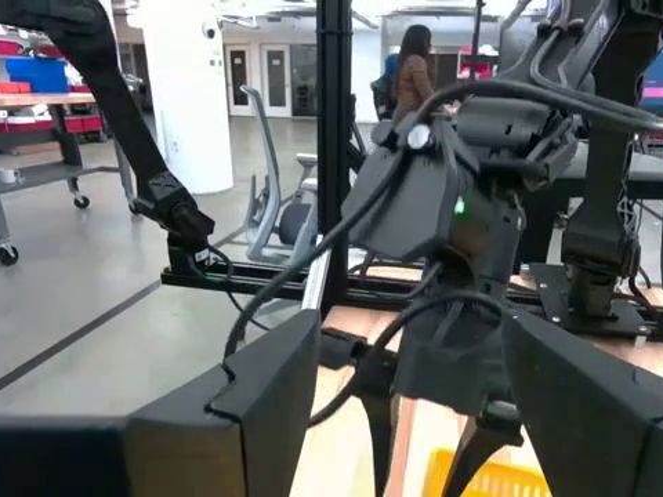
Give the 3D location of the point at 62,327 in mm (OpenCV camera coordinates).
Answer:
(-1281, 381, 2246)

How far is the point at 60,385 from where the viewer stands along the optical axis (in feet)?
6.03

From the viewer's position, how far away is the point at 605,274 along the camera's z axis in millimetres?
550

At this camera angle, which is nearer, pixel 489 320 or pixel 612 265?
pixel 489 320

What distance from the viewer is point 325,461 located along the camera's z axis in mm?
390

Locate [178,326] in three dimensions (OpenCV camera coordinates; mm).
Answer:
(-737, 380, 2244)

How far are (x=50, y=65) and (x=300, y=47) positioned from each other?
2215 millimetres

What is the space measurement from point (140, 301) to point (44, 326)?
0.43 meters

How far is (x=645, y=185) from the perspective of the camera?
2.964 feet

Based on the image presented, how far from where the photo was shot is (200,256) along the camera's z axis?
73.2cm

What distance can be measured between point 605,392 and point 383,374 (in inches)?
8.50

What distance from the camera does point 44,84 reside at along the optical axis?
3525 mm

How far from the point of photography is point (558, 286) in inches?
25.79

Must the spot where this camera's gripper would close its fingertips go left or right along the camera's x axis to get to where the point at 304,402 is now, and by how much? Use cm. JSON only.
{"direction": "left", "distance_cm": 2.5}

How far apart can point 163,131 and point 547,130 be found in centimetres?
416.3

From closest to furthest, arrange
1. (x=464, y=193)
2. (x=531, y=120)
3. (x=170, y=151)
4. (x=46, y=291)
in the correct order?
(x=464, y=193) → (x=531, y=120) → (x=46, y=291) → (x=170, y=151)

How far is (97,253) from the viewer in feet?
10.43

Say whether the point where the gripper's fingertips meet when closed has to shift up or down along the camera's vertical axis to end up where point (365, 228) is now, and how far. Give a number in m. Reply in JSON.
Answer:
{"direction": "up", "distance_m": 0.029}

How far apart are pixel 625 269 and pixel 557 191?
40.2cm

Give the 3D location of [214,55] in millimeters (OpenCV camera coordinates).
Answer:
(-983, -1641, 3896)

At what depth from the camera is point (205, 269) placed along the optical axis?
72.9cm

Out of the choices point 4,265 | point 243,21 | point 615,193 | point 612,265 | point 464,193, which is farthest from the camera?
point 243,21

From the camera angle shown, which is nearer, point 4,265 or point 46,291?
point 46,291

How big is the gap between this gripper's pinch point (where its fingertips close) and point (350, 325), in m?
0.51

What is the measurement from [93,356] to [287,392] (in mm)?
2232

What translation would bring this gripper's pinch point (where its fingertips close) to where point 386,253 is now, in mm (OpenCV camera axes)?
(7, -17, 108)

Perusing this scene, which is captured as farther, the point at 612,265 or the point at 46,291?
the point at 46,291
